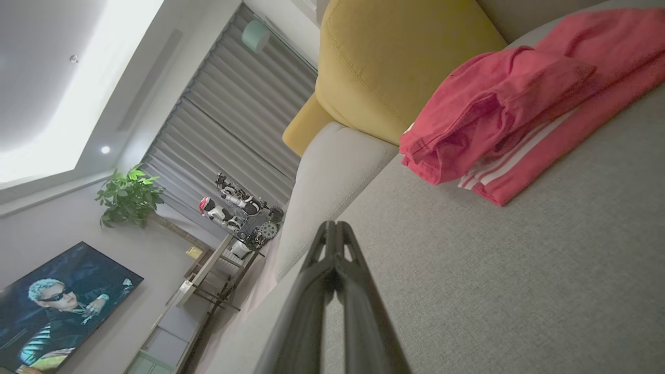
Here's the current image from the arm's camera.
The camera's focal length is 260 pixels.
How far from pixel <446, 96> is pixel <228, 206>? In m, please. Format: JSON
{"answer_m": 4.09}
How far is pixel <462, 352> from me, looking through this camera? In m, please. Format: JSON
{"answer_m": 0.18}
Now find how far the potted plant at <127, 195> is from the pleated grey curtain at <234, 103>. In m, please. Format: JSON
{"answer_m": 1.78}
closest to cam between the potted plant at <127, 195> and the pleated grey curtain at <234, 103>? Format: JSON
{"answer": "potted plant"}
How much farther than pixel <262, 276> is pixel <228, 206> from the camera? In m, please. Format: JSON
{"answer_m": 1.63}
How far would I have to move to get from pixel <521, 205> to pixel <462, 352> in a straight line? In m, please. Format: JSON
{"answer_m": 0.12}
